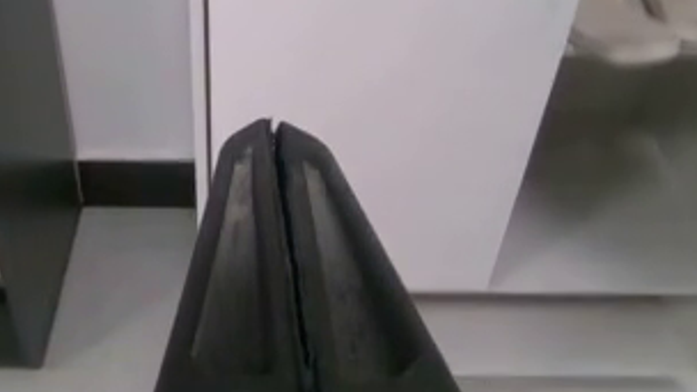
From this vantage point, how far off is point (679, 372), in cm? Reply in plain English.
The depth of point (679, 372) is 79.1 cm.
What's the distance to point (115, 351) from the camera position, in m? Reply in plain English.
The depth of point (115, 351) is 0.732 m.
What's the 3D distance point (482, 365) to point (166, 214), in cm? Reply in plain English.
Measured point to point, point (482, 365) and point (166, 214) are 38.5 cm apart.
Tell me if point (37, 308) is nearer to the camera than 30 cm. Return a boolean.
False
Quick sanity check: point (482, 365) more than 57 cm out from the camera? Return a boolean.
True
